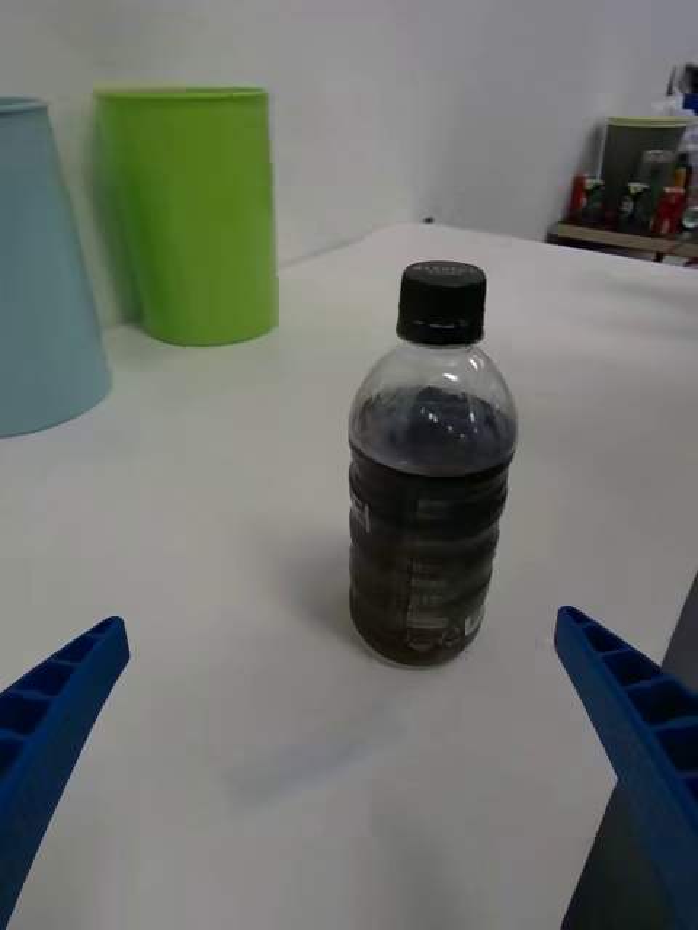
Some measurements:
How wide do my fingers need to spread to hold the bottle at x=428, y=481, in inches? 2.5 inches
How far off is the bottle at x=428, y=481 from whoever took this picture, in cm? 21.3 centimeters
